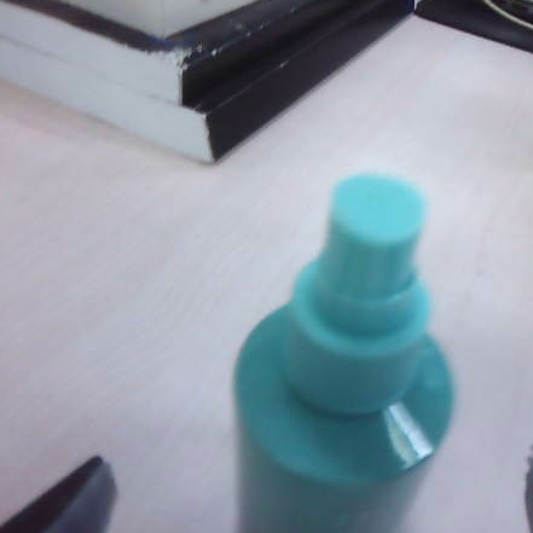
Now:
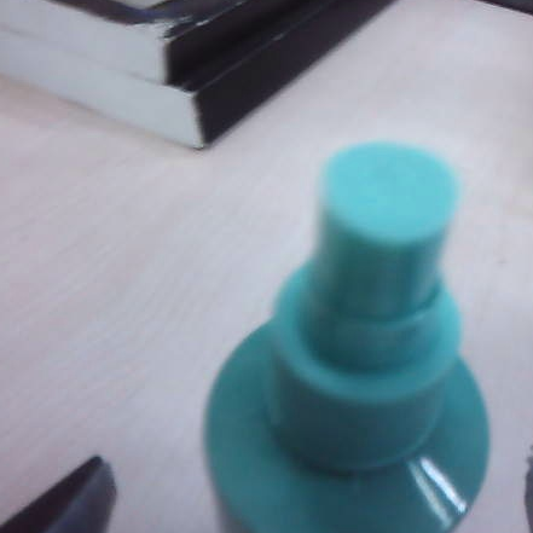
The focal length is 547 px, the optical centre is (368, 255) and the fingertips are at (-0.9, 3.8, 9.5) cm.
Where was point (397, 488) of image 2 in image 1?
[381, 429]
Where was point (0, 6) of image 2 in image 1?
[29, 30]
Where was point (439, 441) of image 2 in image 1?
[414, 398]
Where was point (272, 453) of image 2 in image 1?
[288, 402]
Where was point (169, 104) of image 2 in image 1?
[185, 123]
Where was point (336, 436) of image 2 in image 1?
[337, 384]
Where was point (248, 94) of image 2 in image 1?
[253, 115]
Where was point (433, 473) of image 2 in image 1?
[408, 421]
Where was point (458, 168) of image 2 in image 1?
[443, 188]
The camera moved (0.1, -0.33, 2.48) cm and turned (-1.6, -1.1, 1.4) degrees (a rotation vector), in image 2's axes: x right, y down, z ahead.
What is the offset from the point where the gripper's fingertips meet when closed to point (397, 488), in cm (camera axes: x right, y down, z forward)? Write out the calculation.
In image 1: (381, 429)
Lens distortion: small
Corrected for the turn = (381, 429) rotated by (1.6, 1.1, -1.4) degrees = (395, 412)
Parallax in y = 412 − 488 = -76 px
Pixels from centre = 412 − 255 = 157 px
Depth = (focal length × move down − pixels from centre × move ahead) ÷ parallax = (547 × (-0.33) − 157 × 2.48) ÷ (-76) = (-180.51 − 389.36) ÷ (-76) = -569.87 ÷ (-76) = 7.5 cm
Right of the camera = (x − centre x) × depth ÷ focal length = (397 − 368) × 7.5 ÷ 547 = 0.4 cm
Down from the camera = (y − centre y) × depth ÷ focal length = (488 − 255) × 7.5 ÷ 547 = 3.2 cm
Offset = (right, down, depth) − fingertips = (0.4, 3.2, 7.5) − (-0.9, 3.8, 9.5) = (1.3, -0.6, -2.0) cm
Between the fingers? maybe
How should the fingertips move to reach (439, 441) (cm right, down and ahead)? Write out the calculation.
In image 1: (414, 398)
Lens distortion: small
Corrected for the turn = (414, 398) rotated by (1.6, 1.1, -1.4) degrees = (428, 381)
Parallax in y = 381 − 441 = -60 px
Pixels from centre = 381 − 255 = 126 px
Depth = (focal length × move down − pixels from centre × move ahead) ÷ parallax = (547 × (-0.33) − 126 × 2.48) ÷ (-60) = (-180.51 − 312.48) ÷ (-60) = -492.99 ÷ (-60) = 8.2 cm
Right of the camera = (x − centre x) × depth ÷ focal length = (439 − 368) × 8.2 ÷ 547 = 1.1 cm
Down from the camera = (y − centre y) × depth ÷ focal length = (441 − 255) × 8.2 ÷ 547 = 2.8 cm
Offset = (right, down, depth) − fingertips = (1.1, 2.8, 8.2) − (-0.9, 3.8, 9.5) = (2.0, -1.0, -1.3) cm
Between the fingers? maybe
